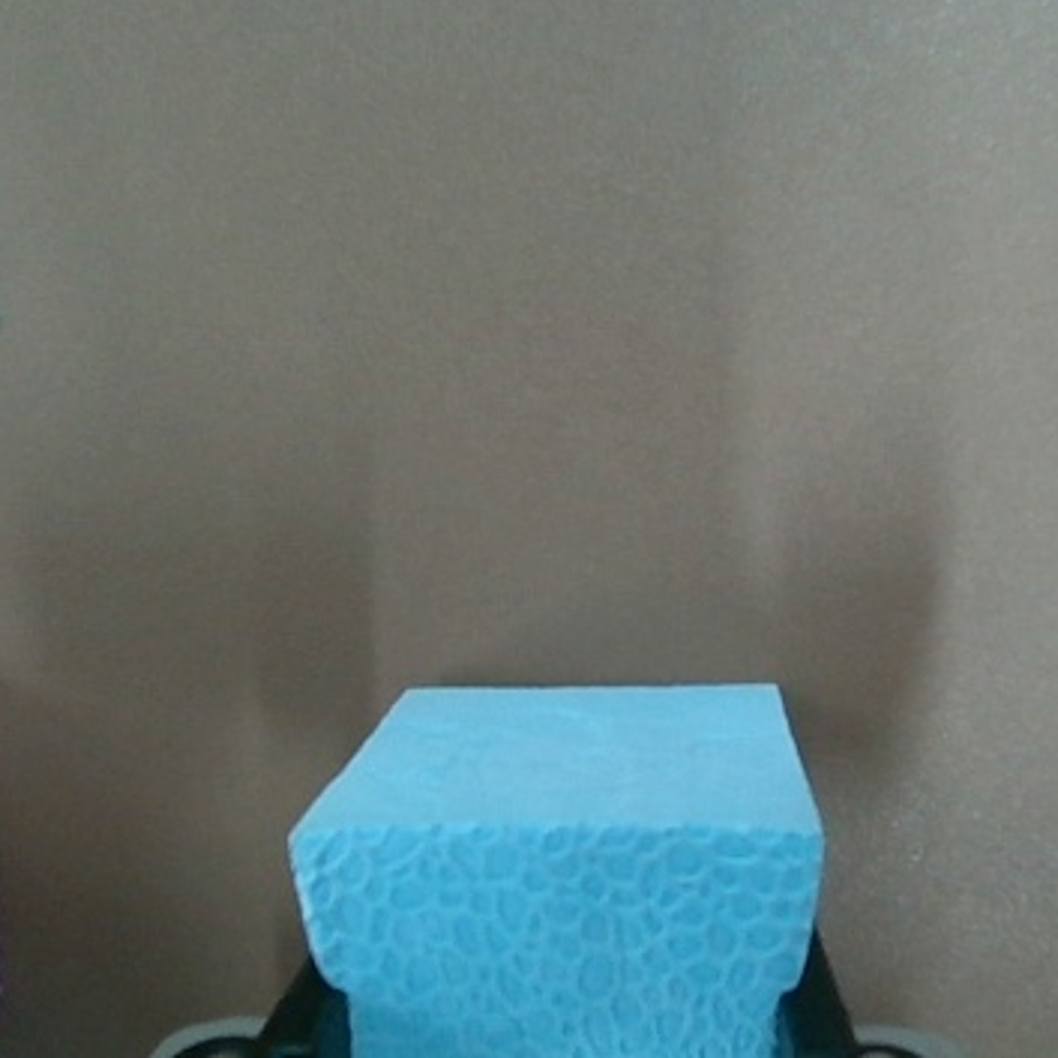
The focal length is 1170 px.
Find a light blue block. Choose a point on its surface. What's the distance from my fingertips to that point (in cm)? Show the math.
Where the fingertips would meet: at (575, 1009), depth ≈ 16.4 cm
Light blue block: at (561, 879), depth ≈ 13.0 cm
Ahead = object depth - fingertip depth = 13.0 - 16.4 = -3.4 cm
Right of the fingertips ≈ 0.1 cm
Down from the fingertips ≈ -2.8 cm
Straight-line distance = √(ahead² + right² + down²) = √((-3.4)² + 0.1² + (-2.8)²) = 4.4 cm
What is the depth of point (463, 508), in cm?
18.3
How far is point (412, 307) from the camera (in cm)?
18.0
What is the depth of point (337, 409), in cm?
18.3
